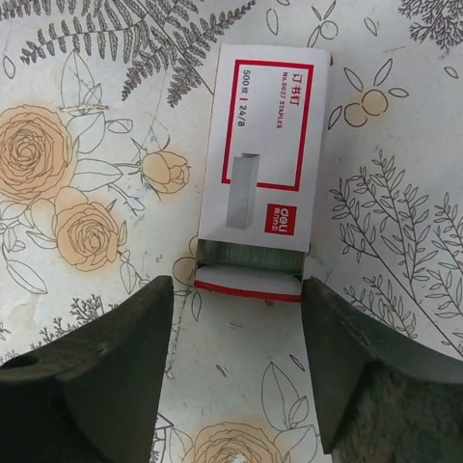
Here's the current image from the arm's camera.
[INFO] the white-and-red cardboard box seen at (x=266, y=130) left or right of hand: right
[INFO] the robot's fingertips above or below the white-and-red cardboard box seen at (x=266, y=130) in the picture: below
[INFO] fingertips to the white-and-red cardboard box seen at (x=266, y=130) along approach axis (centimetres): 3.7
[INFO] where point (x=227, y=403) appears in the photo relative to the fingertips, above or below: below
